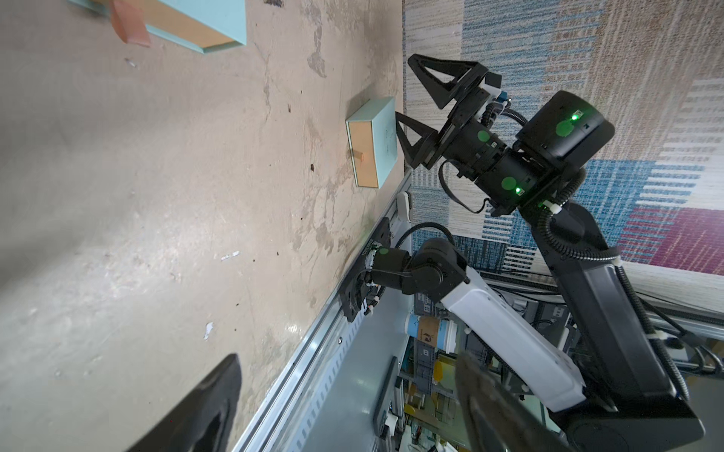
what's the side-to-side gap from the fingers to the earrings located at 231,256
[centimeters] Just the number. Positive means left. -> 8.6
What is the forward (approach-axis) distance from the jaw tips to the earrings located at 231,256 in centimeters? Just the number. -> 9.1
